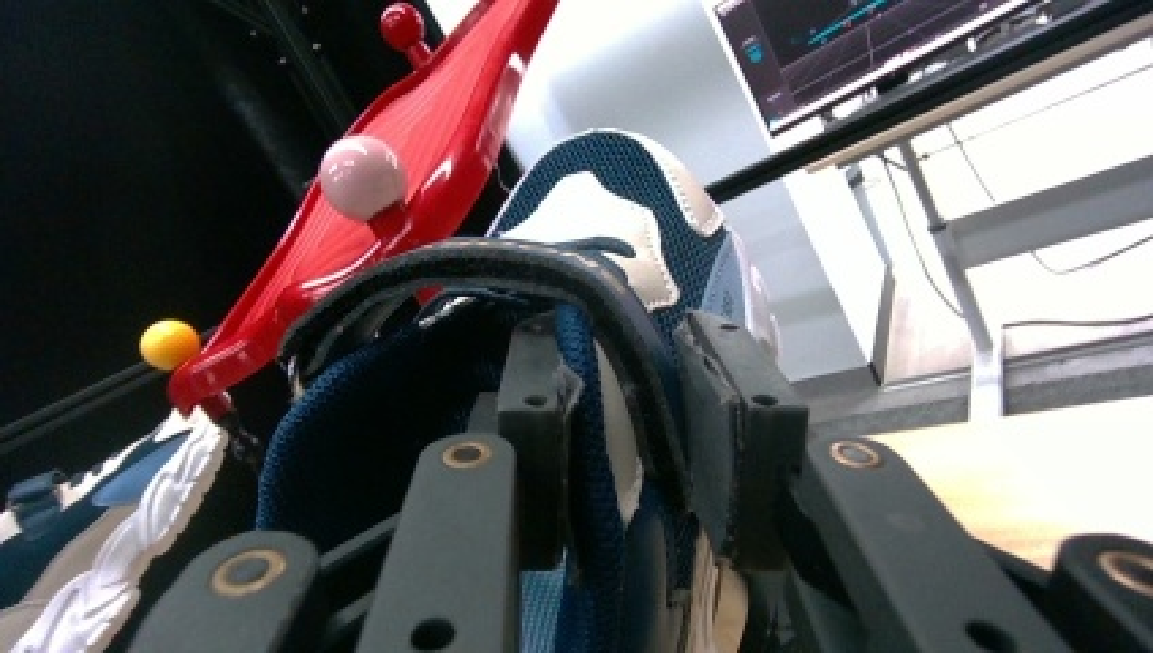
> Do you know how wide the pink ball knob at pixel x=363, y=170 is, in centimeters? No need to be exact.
roughly 3 cm
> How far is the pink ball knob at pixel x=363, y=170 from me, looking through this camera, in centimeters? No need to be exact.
Roughly 21 cm from the viewpoint.
